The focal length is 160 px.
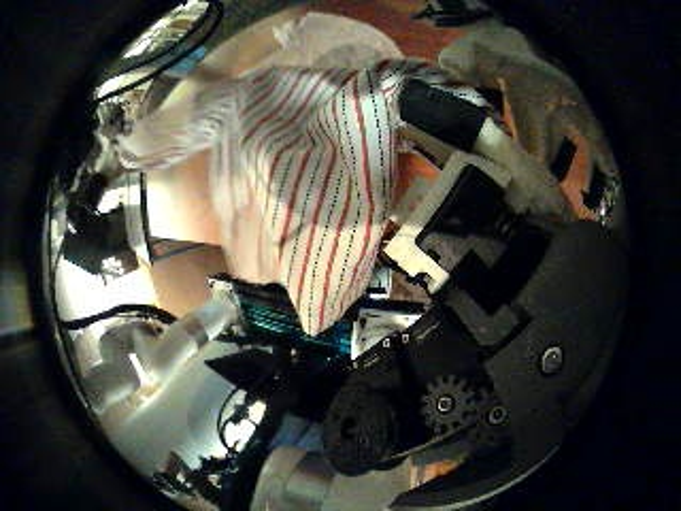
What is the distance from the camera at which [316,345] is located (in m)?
0.367

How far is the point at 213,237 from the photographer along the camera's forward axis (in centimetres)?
29.7

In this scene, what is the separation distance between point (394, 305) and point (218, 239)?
390 mm

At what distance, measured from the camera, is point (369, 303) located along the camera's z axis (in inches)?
12.12

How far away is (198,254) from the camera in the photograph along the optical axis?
63.78 inches

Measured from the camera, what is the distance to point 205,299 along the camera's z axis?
1884 millimetres

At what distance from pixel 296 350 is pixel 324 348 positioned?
0.090m

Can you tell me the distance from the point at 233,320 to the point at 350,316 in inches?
13.86

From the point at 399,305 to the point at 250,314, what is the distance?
0.394 meters

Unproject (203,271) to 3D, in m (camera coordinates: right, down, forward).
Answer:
(-1.694, 0.257, 1.689)

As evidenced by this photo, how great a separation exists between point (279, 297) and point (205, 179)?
31.1cm

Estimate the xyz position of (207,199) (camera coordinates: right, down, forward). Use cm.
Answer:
(-27.2, -11.2, 27.5)

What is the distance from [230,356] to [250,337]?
94mm

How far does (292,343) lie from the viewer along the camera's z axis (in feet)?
1.276

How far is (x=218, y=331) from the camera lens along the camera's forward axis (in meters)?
0.343

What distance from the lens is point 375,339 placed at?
0.276 metres

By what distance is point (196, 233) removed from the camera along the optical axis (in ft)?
1.040

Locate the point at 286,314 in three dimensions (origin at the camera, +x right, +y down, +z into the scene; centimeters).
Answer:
(-11.8, 15.1, 36.4)
